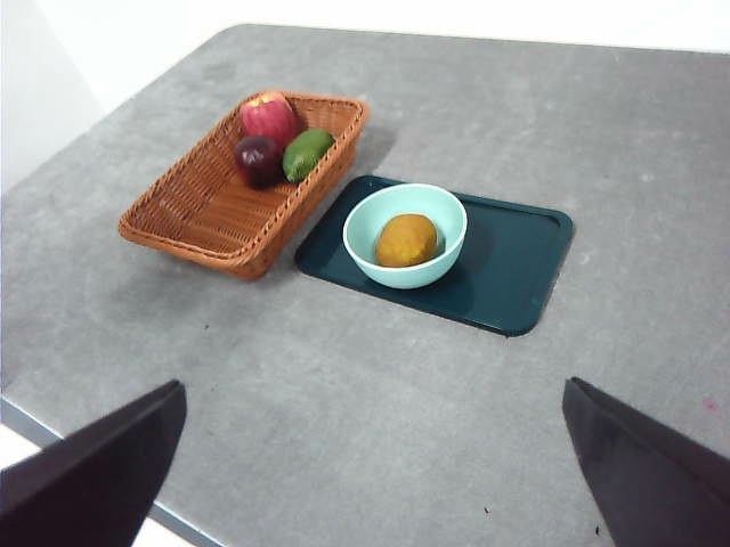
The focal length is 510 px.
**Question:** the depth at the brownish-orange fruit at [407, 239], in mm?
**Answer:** 492

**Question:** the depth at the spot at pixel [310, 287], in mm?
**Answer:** 541

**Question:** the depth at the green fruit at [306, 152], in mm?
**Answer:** 606

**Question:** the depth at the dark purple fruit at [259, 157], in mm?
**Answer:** 611

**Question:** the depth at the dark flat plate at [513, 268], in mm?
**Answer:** 505

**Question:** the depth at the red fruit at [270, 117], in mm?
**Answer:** 646

